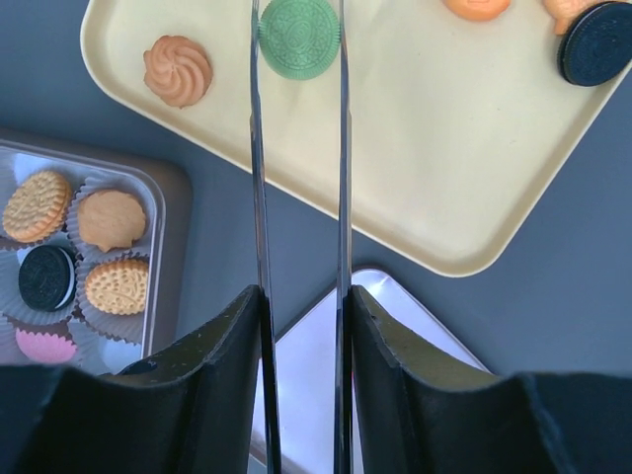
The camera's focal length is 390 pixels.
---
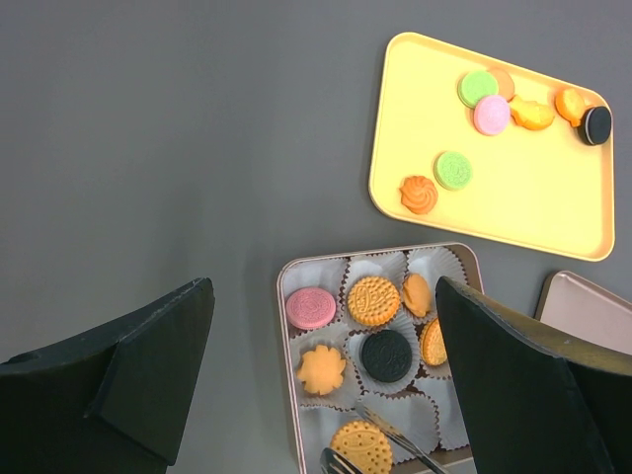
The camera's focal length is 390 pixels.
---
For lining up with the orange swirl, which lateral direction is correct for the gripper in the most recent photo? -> right
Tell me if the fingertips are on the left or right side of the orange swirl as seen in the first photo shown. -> right
